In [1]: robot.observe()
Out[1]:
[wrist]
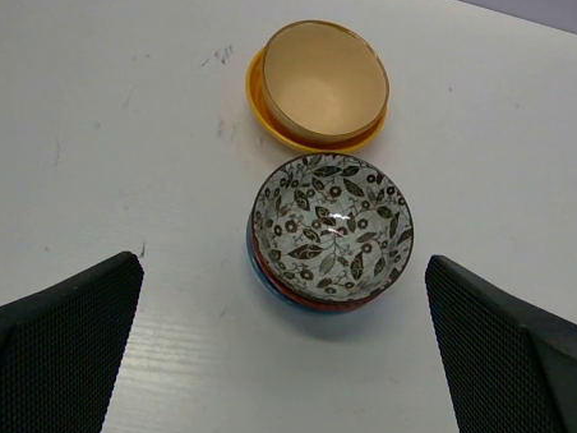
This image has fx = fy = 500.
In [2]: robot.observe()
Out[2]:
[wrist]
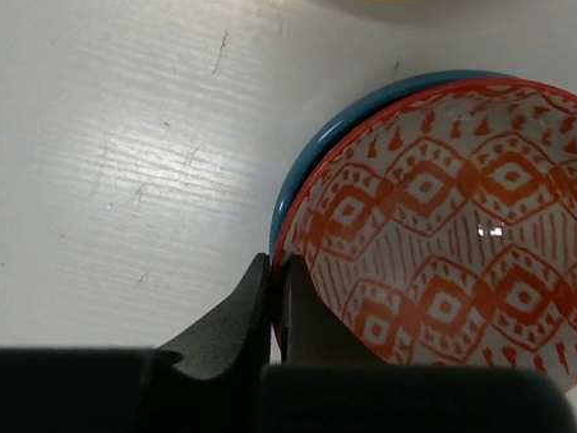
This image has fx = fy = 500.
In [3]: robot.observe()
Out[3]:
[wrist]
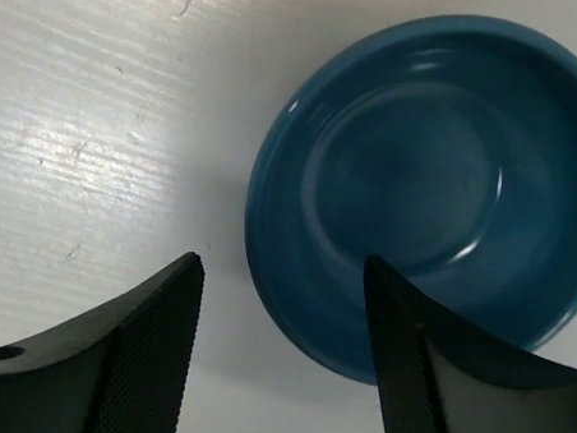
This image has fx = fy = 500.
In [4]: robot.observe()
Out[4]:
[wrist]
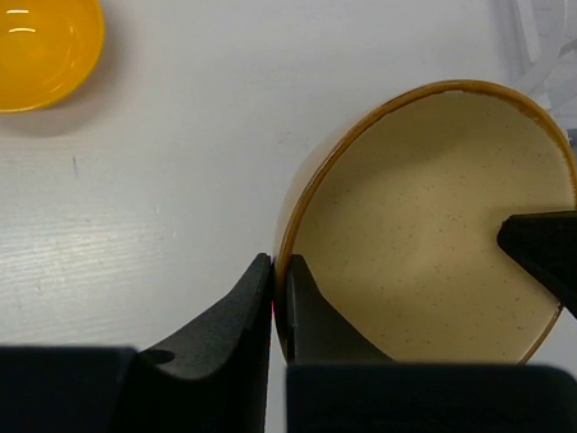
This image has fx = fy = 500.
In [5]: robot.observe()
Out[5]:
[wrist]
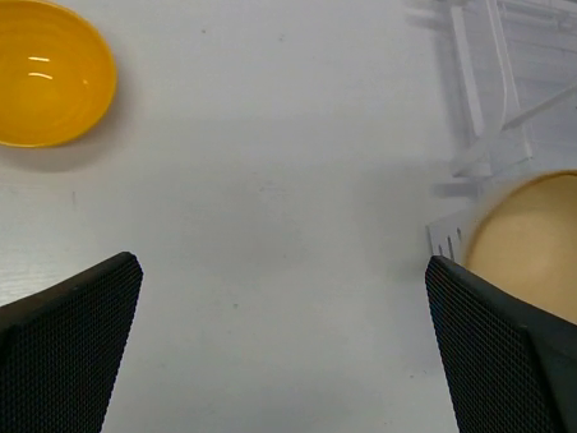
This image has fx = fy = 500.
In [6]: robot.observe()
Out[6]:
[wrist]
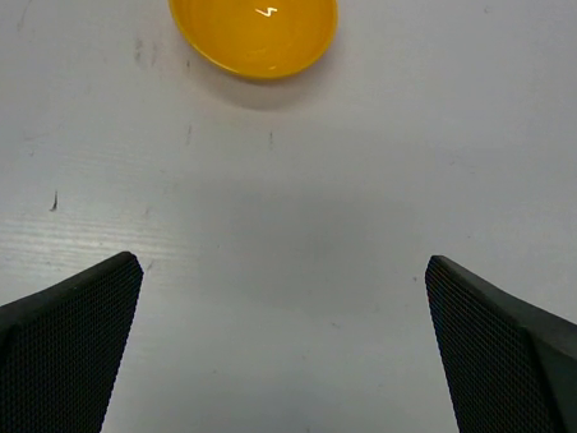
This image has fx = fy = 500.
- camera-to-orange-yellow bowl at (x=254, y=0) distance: 39.7cm
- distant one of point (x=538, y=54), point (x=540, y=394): point (x=538, y=54)
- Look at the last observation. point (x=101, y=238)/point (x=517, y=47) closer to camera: point (x=101, y=238)
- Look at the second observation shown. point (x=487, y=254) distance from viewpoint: 18.6cm
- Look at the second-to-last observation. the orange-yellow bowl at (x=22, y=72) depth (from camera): 40.4cm
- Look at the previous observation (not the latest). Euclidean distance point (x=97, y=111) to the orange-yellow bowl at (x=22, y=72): 7.6cm
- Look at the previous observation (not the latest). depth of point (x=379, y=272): 49.3cm
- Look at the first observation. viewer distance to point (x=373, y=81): 42.9cm
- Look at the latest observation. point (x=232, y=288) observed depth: 36.5cm
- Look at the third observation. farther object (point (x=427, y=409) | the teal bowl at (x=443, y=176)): the teal bowl at (x=443, y=176)
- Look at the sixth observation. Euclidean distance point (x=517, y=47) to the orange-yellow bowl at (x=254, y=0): 25.9cm
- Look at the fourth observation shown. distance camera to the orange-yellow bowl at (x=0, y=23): 36.3cm
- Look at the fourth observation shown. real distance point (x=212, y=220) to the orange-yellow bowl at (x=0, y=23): 21.1cm
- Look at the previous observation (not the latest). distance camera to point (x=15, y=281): 38.5cm
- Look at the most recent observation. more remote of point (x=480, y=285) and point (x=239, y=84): point (x=239, y=84)
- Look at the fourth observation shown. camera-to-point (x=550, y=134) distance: 15.6cm
